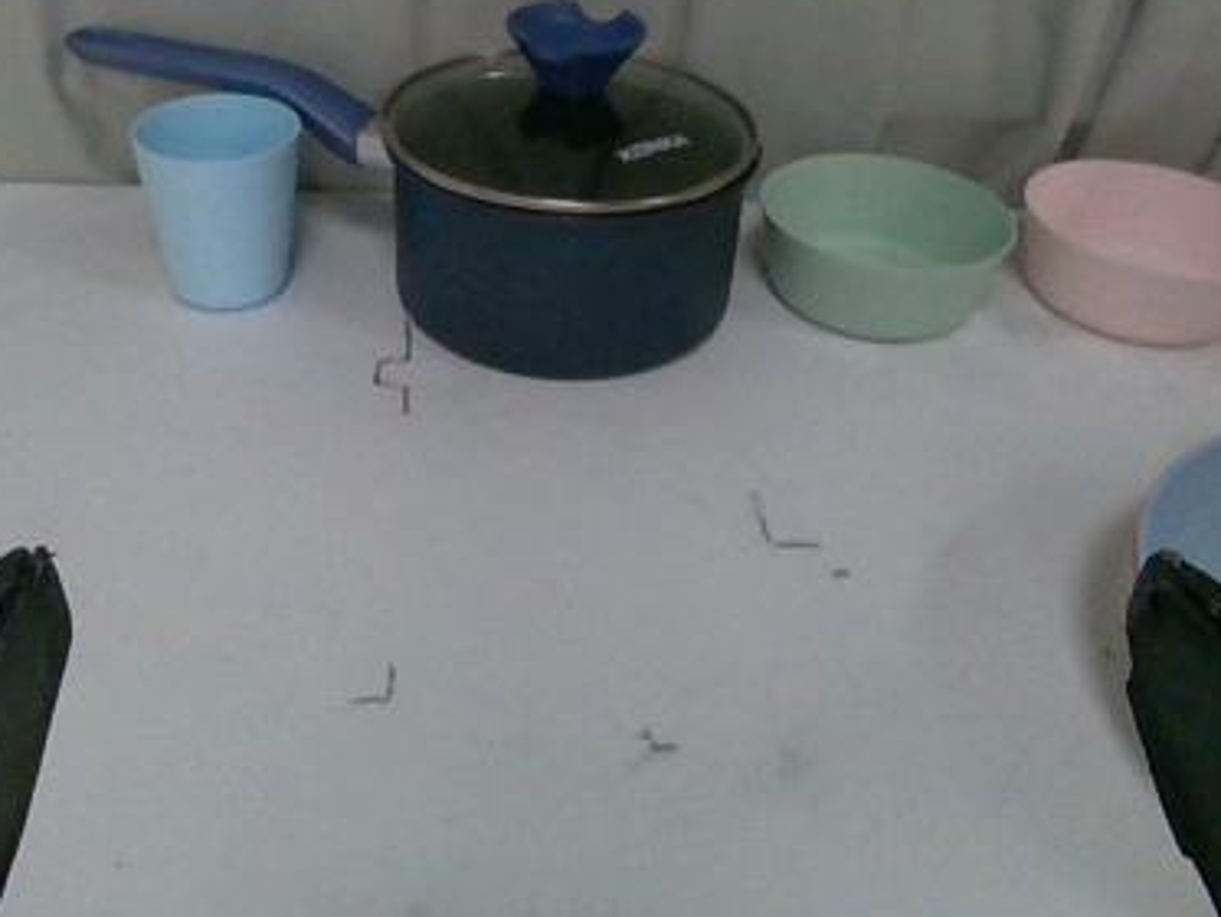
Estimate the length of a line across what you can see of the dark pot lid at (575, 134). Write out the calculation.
Actual span ≈ 16.4 cm
Edge pixels: (383, 124), (756, 145)
Apparent span = √((756 − 383)² + (145 − 124)²) = 374 px
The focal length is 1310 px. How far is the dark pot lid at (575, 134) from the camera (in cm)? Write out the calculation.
Distance = focal length × actual span / apparent span = 1310 × 16.4 / 374 = 57.4 cm
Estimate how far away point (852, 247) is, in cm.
67.7
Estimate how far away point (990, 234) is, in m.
0.631
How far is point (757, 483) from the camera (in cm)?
52.6
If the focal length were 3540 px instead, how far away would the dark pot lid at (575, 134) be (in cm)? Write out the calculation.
Distance = focal length × actual span / apparent span = 3540 × 16.4 / 374 = 155.2 cm
